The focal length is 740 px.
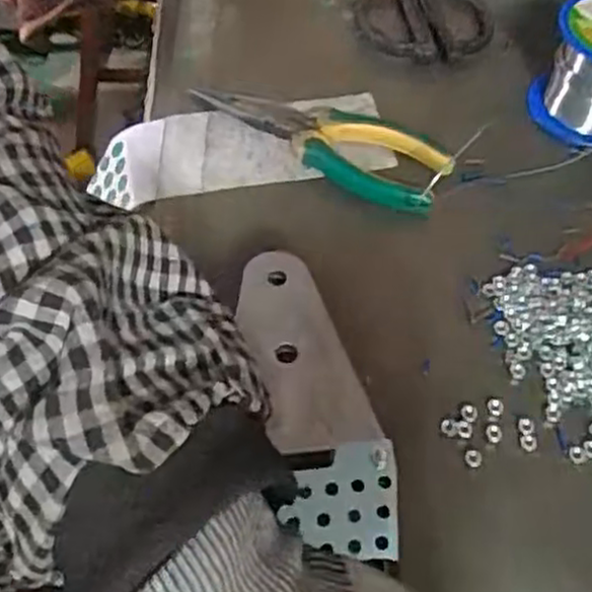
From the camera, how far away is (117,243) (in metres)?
0.241

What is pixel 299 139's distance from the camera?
1.330ft

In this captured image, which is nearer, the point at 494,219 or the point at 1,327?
the point at 1,327

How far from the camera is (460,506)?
31.1 centimetres

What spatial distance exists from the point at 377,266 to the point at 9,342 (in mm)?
198

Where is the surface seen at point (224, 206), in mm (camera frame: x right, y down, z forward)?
(-38, -48, 396)

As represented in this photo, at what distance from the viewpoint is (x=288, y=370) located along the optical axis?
30.3 centimetres

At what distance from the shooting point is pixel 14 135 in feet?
0.844

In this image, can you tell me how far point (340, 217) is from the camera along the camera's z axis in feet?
1.299

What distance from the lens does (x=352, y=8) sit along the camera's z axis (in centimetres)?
47.3

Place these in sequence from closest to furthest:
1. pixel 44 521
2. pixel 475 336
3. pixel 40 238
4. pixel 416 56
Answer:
1. pixel 44 521
2. pixel 40 238
3. pixel 475 336
4. pixel 416 56

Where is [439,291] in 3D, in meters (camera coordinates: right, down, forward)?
(0.071, -0.002, 0.364)

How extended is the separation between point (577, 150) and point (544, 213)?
0.057 meters

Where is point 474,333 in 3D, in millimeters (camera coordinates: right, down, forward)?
(85, 17, 354)

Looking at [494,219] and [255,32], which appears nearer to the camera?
[494,219]

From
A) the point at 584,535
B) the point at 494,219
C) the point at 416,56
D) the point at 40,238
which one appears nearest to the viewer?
the point at 40,238

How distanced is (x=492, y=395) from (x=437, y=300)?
0.053 metres

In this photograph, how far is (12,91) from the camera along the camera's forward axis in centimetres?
26.4

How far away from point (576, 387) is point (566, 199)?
0.367ft

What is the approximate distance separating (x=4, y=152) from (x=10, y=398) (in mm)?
84

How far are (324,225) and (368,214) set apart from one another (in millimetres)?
24

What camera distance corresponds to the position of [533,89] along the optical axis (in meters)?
0.430
